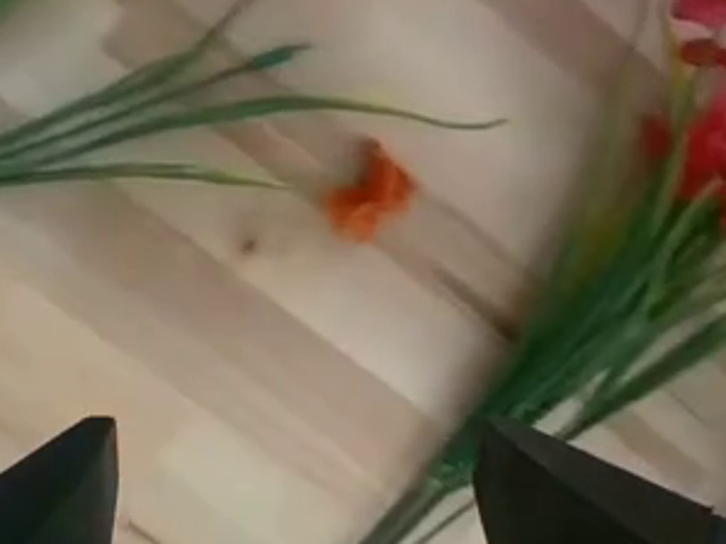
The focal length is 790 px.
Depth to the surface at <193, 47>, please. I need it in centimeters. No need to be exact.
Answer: 24 cm
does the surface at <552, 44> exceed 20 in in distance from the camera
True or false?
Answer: false
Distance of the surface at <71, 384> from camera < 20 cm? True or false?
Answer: false
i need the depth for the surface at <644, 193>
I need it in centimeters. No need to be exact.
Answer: 27 cm
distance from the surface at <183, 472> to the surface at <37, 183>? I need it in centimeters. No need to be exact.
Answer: 11 cm
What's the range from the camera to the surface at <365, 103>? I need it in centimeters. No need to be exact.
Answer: 25 cm
